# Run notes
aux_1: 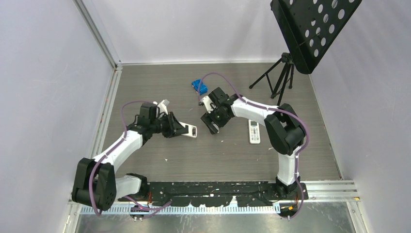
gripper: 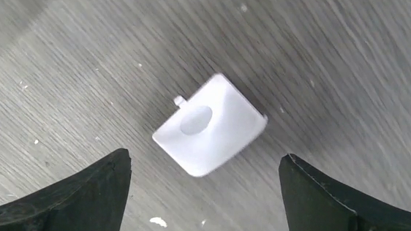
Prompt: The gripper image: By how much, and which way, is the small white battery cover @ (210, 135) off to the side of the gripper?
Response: The left/right gap between the gripper fingers and the small white battery cover @ (210, 135) measures 0.003 m right.

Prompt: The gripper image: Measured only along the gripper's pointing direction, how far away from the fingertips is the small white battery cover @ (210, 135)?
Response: Only counting the approach direction, the small white battery cover @ (210, 135) is forward of the fingertip plane by 0.011 m.

